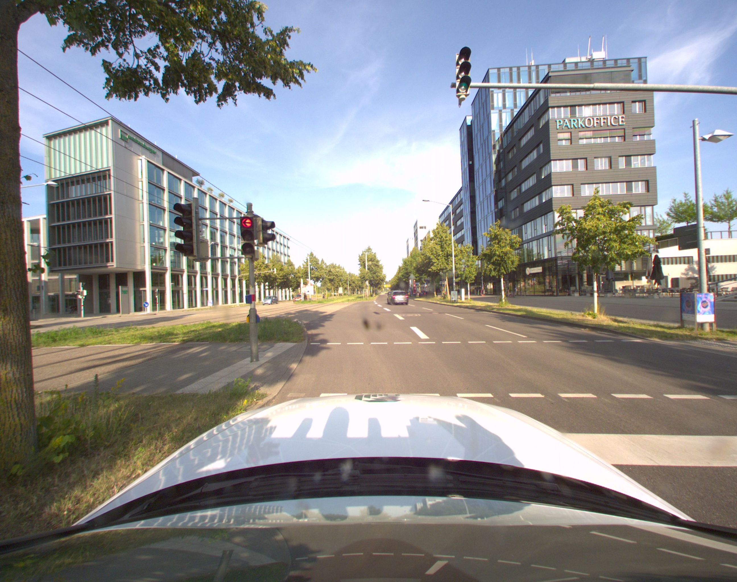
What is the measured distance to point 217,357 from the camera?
254 inches

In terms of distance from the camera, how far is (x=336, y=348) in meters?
7.63

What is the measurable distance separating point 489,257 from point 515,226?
97.1 ft

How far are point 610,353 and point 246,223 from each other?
8.60 m

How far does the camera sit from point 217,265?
63.4 metres

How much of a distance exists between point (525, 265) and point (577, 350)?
133 ft

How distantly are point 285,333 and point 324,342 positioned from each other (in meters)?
1.72

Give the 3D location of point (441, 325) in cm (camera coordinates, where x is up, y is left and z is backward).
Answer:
(-150, -284, -1164)

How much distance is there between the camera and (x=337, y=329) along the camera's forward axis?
35.8 ft

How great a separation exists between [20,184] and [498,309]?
19335mm

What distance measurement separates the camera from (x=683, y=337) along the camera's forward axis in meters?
7.69

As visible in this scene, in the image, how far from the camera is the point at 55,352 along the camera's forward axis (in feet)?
26.0

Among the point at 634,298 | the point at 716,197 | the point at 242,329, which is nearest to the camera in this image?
the point at 242,329

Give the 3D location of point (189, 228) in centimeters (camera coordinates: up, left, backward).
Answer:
(125, 380, -569)

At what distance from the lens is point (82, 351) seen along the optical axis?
773 centimetres

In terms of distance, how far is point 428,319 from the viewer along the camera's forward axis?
14146mm

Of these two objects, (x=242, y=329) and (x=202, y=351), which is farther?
(x=242, y=329)

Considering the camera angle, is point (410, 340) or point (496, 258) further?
point (496, 258)

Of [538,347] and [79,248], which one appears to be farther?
[79,248]

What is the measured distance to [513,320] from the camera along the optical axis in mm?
12867

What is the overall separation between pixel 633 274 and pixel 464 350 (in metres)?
41.3

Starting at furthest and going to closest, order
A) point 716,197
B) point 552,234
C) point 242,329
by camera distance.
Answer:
point 716,197
point 552,234
point 242,329

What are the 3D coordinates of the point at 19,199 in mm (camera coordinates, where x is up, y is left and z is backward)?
(702, 2797, -2178)
